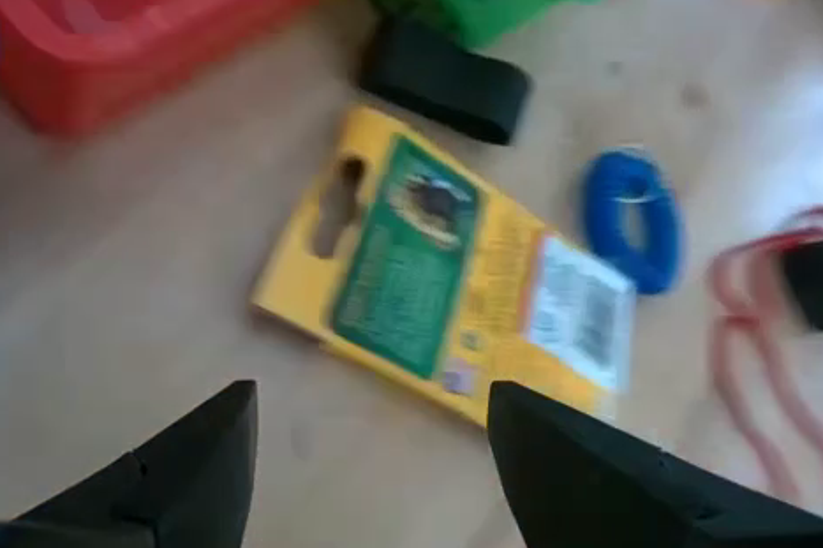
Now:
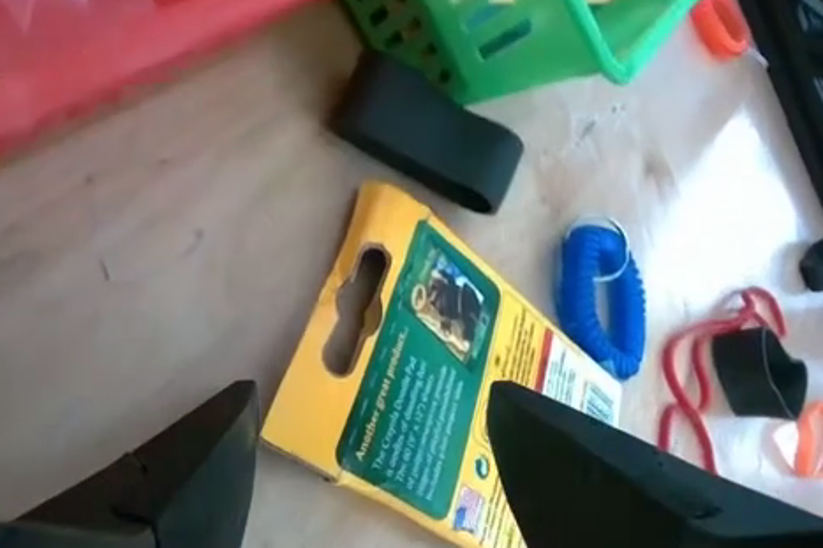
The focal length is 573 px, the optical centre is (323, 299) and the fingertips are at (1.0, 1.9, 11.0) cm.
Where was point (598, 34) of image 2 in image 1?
out of view
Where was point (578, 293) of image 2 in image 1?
[605, 213]
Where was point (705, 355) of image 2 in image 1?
[768, 270]
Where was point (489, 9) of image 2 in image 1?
out of view
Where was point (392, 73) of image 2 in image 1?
[403, 31]
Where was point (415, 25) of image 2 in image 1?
out of view
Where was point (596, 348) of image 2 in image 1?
[621, 261]
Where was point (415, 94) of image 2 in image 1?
[423, 45]
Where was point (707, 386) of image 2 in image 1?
[772, 299]
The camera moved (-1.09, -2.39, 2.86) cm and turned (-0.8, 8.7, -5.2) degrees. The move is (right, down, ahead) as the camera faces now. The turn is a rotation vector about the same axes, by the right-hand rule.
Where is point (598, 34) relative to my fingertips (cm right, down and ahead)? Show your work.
In image 1: out of view, so can't triangulate
Estimated depth ~ 11.1 cm
Right of the camera = (x - centre x) * depth / focal length = (598 - 323) * 11.1 / 573 = 5.3 cm
Down from the camera = (y - centre y) * depth / focal length = (34 - 299) * 11.1 / 573 = -5.1 cm
From the fingertips = (right, down, depth) - fingertips = (5.3, -5.1, 11.1) - (1.0, 1.9, 11.0) = (4.3, -7.0, 0.1) cm
Would the fingertips close on that exact spot? no
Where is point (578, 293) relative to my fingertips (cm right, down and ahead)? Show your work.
In image 1: (605, 213)
Lens distortion: small
Corrected for the turn = (605, 213) rotated by (0.8, -8.7, 5.2) degrees = (511, 231)
Shift in x = 511 - 578 = -67 px
Pixels from centre = 511 - 323 = 188 px
Depth = (focal length * move right - pixels from centre * move ahead) / shift = (573 * (-1.09) - 188 * 2.86) / (-67) = (-624.57 - 537.68) / (-67) = -1162.25 / (-67) = 17.3 cm
Right of the camera = (x - centre x) * depth / focal length = (578 - 323) * 17.3 / 573 = 7.7 cm
Down from the camera = (y - centre y) * depth / focal length = (293 - 299) * 17.3 / 573 = -0.2 cm
From the fingertips = (right, down, depth) - fingertips = (7.7, -0.2, 17.3) - (1.0, 1.9, 11.0) = (6.7, -2.1, 6.3) cm
Would the fingertips close on that exact spot? no
